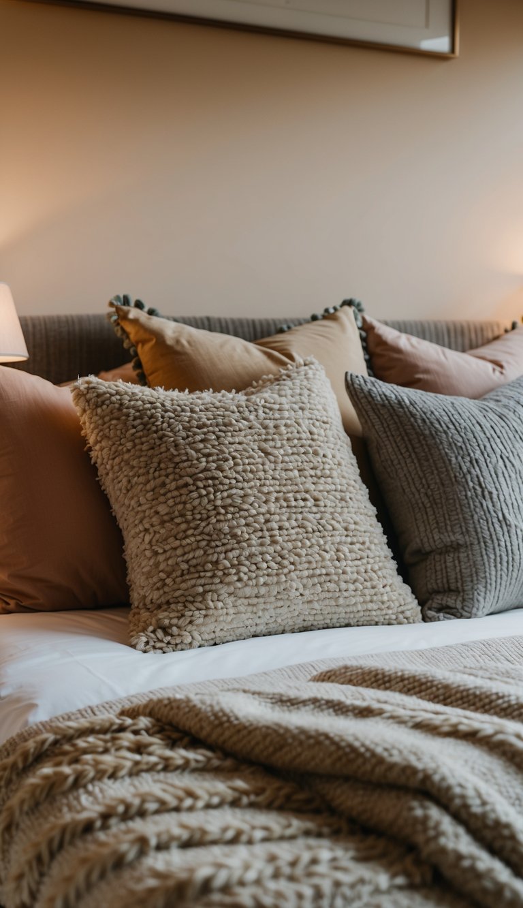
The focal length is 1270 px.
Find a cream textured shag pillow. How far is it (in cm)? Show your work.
Location: (240, 512)
Endpoints: (73, 392), (414, 621)
Size in pixels = sqrt((414 - 73)**2 + (621 - 392)**2) = 411 px
Real size ~ 63.0 cm
Distance from the camera = focal length * real size / size in pixels = 1270 * 63.0 / 411 = 194.7 cm
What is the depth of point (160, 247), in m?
2.66
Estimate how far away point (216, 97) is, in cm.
268.3
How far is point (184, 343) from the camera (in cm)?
223.3
